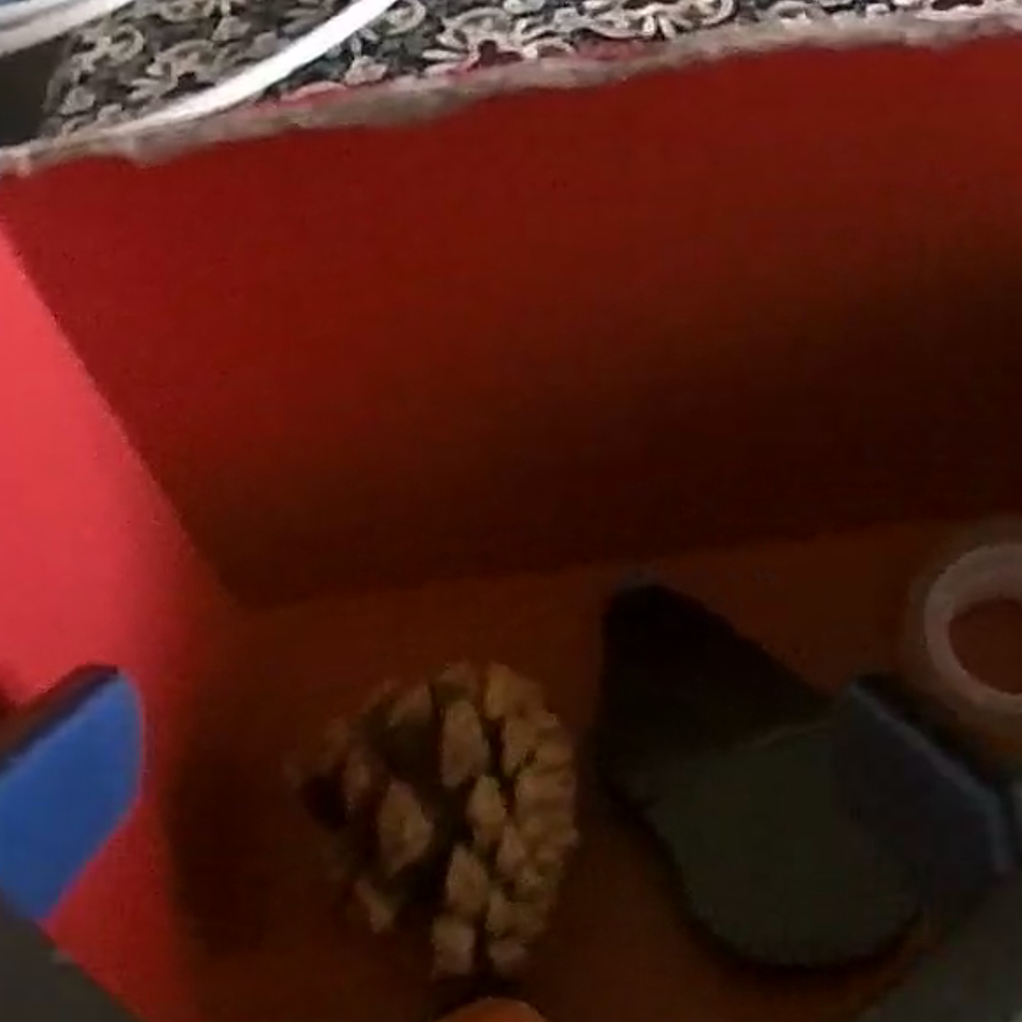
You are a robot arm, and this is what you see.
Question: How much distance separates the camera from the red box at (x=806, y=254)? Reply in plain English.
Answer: Relative to the camera, the red box at (x=806, y=254) sits at a depth of 183 mm.

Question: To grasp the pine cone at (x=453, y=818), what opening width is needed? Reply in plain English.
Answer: The real width of the pine cone at (x=453, y=818) is roughly 40 mm.

